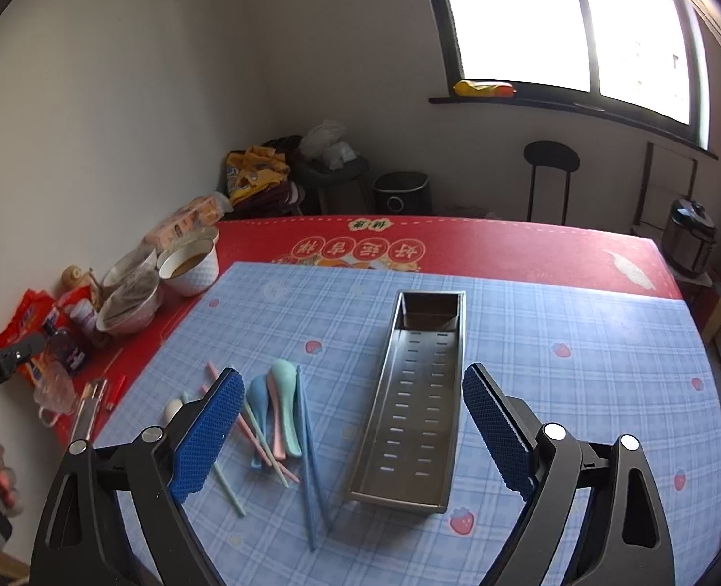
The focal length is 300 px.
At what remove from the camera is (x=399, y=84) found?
102.7cm

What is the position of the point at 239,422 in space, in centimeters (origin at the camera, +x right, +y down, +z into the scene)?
(-15.5, 16.7, 33.8)

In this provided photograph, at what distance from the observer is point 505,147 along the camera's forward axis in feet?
3.407

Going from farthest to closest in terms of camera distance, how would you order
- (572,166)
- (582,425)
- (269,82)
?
(269,82) > (572,166) > (582,425)

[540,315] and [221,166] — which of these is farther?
[221,166]

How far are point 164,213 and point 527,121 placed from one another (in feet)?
4.656

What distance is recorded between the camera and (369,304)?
47.2 centimetres

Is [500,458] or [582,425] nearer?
[500,458]

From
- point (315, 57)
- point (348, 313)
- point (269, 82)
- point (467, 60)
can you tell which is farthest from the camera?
point (269, 82)

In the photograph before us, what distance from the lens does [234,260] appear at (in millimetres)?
671

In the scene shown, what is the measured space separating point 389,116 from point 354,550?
137.8cm

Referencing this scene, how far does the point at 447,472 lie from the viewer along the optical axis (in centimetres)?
22.5

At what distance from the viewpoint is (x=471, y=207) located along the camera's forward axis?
127.6cm

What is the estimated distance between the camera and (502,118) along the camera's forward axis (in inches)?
37.97

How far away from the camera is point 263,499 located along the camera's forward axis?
10.27 inches

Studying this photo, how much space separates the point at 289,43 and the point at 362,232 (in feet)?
3.705

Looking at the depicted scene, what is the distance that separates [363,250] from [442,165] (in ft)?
2.787

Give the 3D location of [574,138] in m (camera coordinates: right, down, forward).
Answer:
(0.892, -0.633, 0.879)

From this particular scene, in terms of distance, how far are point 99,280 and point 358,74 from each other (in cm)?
125.6

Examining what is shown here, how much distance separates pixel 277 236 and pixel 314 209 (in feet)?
1.777

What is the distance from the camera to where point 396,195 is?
113.3cm

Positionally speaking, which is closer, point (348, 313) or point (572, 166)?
point (348, 313)

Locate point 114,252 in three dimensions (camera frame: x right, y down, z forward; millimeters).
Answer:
(-748, -124, 678)
